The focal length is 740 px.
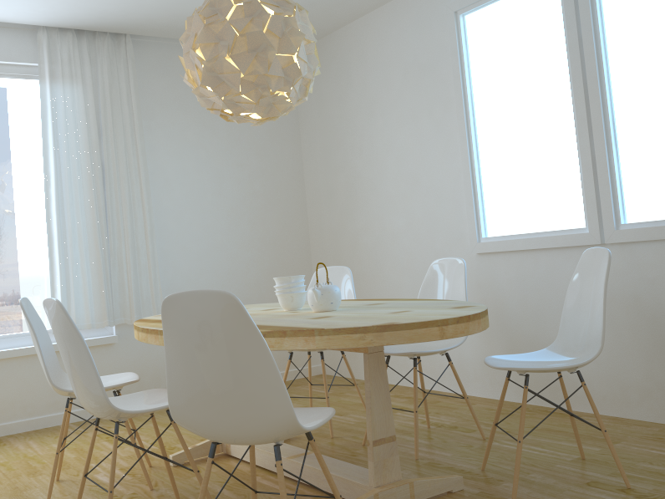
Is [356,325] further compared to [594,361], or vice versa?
[594,361]

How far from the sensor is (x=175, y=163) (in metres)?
5.54

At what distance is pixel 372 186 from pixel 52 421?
108 inches

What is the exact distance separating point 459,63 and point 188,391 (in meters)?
3.13

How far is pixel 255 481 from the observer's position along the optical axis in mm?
2493

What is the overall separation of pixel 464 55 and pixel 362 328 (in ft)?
8.91

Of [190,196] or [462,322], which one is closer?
[462,322]

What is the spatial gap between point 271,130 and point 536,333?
2818 millimetres

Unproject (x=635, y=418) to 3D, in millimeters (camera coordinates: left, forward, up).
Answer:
(-1533, 3828, -852)

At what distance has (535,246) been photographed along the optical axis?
13.8 feet

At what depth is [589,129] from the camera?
3.86 m

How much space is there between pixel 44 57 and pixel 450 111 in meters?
2.78

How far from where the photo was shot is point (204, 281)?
562 centimetres

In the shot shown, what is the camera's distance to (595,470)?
3067mm

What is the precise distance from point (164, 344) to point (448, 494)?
1386 mm

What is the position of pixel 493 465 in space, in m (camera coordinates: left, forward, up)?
(-0.69, 3.26, -0.93)

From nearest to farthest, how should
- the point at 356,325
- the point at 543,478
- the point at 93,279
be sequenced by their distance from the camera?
the point at 356,325 → the point at 543,478 → the point at 93,279

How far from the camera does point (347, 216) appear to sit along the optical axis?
5.74 metres

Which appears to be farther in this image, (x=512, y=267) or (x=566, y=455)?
(x=512, y=267)

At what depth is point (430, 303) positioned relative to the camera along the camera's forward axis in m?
3.10

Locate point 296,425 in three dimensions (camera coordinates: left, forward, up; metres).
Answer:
(0.10, 2.07, -0.49)

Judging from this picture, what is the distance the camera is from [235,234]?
580 cm

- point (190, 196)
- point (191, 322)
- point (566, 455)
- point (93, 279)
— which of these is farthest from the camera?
point (190, 196)
